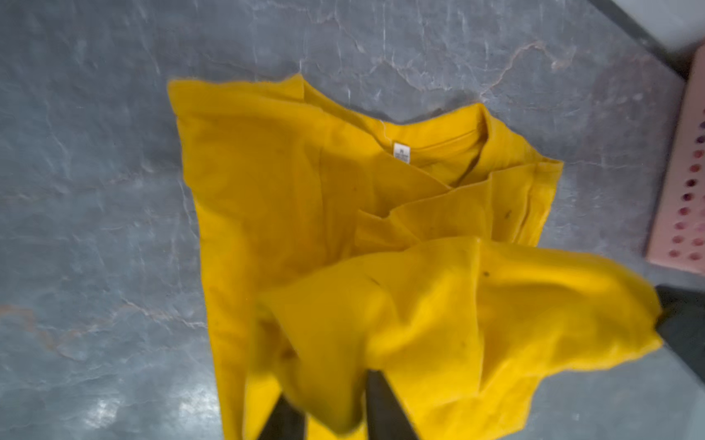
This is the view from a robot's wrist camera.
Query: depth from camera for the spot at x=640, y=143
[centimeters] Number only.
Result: 32.5
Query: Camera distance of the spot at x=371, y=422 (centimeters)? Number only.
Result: 7.2
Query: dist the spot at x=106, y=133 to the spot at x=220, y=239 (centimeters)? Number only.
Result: 7.0
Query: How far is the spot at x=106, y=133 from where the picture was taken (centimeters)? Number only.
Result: 12.6
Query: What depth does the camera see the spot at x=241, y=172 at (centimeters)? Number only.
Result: 14.2
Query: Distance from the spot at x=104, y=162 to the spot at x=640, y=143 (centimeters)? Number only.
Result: 48.0
